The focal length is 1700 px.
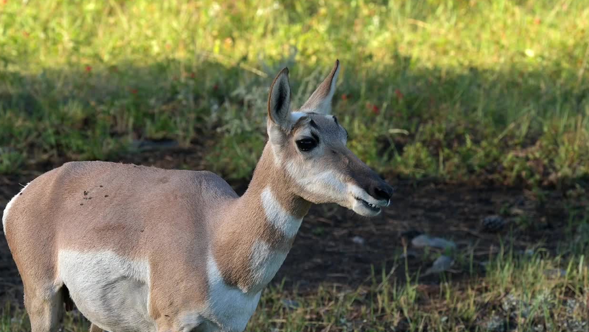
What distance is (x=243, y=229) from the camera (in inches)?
262

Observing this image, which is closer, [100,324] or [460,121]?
[100,324]

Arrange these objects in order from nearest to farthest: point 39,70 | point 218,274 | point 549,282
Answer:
point 218,274
point 549,282
point 39,70

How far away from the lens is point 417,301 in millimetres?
10430

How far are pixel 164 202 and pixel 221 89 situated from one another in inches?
333

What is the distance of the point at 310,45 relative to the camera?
1720 cm

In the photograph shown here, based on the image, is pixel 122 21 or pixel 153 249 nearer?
pixel 153 249

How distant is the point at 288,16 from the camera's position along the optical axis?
62.5 feet

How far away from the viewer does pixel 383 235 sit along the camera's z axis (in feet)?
39.9

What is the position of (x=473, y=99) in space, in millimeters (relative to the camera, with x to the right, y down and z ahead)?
(1627, -600, 15399)

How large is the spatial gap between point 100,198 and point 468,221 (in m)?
5.86

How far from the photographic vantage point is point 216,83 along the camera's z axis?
1538 centimetres

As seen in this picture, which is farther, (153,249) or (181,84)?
(181,84)

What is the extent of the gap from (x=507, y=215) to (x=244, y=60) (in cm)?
379

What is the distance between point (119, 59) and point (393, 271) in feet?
21.3

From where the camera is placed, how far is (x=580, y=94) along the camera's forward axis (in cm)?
1590

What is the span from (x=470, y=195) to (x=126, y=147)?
2821 mm

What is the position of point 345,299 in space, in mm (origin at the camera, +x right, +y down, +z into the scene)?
(311, 813, 10367)

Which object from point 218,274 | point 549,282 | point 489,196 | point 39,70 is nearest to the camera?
point 218,274

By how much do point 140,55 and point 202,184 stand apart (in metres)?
9.71

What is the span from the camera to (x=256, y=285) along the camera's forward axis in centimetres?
667

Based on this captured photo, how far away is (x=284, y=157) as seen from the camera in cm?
658

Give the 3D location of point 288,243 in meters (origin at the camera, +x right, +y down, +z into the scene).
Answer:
(-0.02, 0.31, 6.68)
